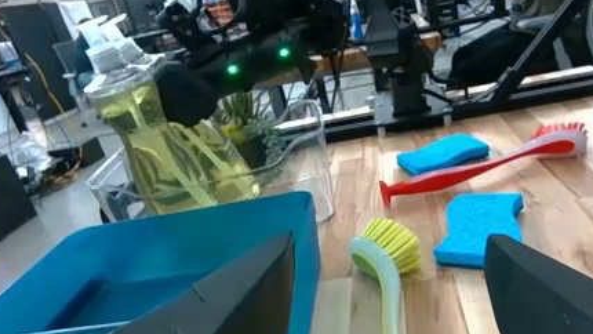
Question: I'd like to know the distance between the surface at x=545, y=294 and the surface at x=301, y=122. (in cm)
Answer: About 69.5 cm

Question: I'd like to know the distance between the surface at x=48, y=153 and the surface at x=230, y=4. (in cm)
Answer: About 415.3 cm

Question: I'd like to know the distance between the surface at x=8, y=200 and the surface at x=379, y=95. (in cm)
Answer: About 343.0 cm

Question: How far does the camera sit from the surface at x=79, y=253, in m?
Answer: About 0.483 m

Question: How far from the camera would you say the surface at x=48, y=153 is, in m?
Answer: About 4.112 m

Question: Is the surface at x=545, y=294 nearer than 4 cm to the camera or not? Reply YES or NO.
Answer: NO

